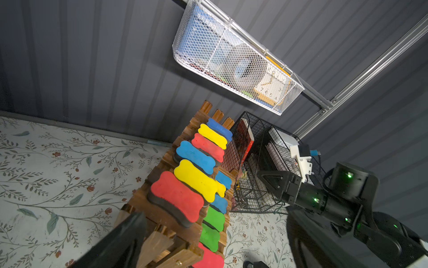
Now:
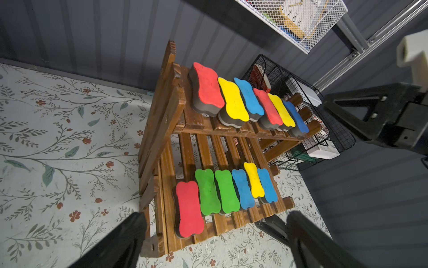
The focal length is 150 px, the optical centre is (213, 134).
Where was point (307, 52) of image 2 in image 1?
[280, 114]
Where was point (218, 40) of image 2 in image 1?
[210, 101]
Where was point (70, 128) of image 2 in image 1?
[77, 176]
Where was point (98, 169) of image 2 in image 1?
[97, 216]
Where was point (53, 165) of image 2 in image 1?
[58, 213]
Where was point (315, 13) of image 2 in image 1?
[282, 87]
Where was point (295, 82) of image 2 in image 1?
[276, 132]
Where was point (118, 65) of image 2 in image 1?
[125, 120]
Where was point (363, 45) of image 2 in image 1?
[328, 104]
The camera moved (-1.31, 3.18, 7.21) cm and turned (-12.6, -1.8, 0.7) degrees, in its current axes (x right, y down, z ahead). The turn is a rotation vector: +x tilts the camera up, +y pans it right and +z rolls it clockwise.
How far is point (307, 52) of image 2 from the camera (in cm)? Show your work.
Match in image 1: (280, 114)
Lens distortion: small, but non-square pixels can throw off triangulation
Depth by eye: about 40.8 cm
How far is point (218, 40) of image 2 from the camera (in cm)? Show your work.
Match in image 1: (210, 101)
Lens distortion: small, but non-square pixels can throw off triangulation
Depth by eye: about 45.6 cm
